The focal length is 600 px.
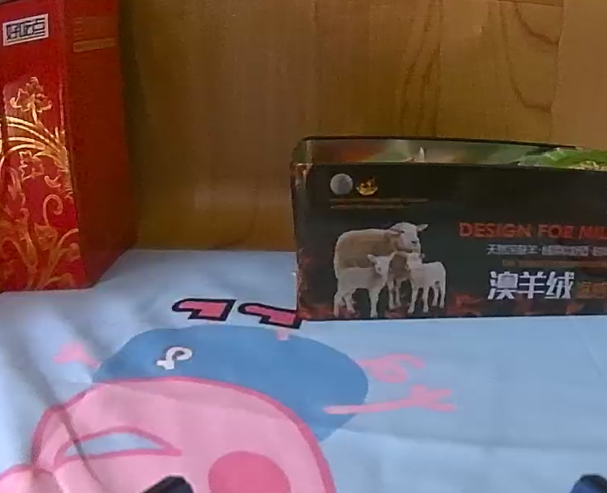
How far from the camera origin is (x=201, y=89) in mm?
431

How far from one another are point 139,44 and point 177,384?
0.284 m

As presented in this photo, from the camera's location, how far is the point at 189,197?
0.455m

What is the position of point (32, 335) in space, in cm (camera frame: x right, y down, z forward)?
(-14.8, 4.2, 29.8)

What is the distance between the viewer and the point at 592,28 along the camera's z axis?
1.219 feet

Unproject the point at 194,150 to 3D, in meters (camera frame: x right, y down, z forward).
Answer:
(-0.083, -0.074, 0.446)

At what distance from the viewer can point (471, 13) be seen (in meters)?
0.384

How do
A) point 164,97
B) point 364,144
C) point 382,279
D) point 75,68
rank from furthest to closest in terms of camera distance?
point 164,97 → point 364,144 → point 75,68 → point 382,279

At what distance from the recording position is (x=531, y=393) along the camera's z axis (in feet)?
0.744

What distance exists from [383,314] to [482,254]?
0.194 ft

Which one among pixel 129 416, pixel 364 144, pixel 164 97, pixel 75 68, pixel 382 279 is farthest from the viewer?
pixel 164 97

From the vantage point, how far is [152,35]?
0.420m

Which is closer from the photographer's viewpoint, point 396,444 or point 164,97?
point 396,444

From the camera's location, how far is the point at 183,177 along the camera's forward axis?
0.453 meters

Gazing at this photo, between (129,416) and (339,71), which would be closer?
(129,416)

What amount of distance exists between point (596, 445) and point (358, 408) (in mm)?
93

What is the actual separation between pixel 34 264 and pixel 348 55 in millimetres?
255

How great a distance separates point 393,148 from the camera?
38.4cm

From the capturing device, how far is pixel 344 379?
0.810ft

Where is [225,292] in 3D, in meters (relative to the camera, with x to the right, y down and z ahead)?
(-0.045, 0.026, 0.342)

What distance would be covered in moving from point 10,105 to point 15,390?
0.183 metres

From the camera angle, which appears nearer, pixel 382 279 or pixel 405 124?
pixel 382 279

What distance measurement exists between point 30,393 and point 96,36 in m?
0.239
